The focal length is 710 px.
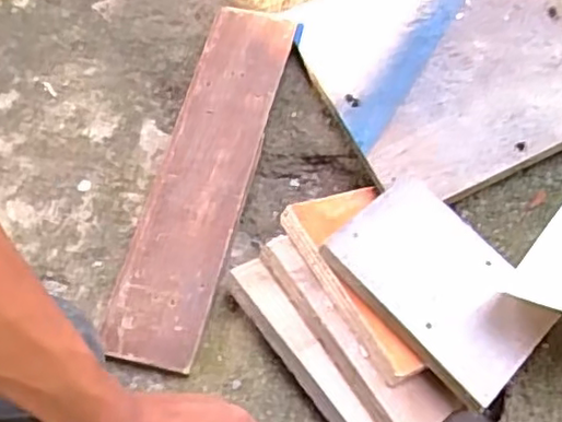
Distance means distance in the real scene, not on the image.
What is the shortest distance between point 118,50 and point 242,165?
8.12 inches

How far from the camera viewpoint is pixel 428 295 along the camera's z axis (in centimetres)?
54.0

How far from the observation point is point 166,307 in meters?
0.575

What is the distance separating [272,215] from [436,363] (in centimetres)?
21.0

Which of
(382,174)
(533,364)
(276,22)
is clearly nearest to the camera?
(533,364)

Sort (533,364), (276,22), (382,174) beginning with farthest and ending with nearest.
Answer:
(276,22) → (382,174) → (533,364)

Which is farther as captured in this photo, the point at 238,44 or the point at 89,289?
the point at 238,44

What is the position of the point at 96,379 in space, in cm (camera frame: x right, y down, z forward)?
(-9.8, 9.0, 38.2)

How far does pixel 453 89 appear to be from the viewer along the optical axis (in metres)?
0.651

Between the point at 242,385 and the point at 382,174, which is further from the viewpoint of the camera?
the point at 382,174

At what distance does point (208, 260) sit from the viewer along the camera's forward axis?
590mm

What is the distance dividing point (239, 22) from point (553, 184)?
33.6 centimetres

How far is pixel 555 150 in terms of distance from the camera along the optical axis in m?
0.622

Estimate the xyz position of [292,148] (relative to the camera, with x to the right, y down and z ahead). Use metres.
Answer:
(0.011, -0.060, 0.668)

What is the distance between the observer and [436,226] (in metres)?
0.578

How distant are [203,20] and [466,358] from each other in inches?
16.96

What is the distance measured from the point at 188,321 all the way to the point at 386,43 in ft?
1.070

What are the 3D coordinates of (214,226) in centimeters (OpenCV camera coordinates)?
(-5.6, 1.3, 60.2)

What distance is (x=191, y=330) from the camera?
562 mm

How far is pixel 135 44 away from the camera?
2.386 ft

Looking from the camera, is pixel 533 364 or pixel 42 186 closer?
pixel 533 364

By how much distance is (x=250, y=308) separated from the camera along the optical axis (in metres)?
0.556

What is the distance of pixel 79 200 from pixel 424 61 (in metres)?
0.346
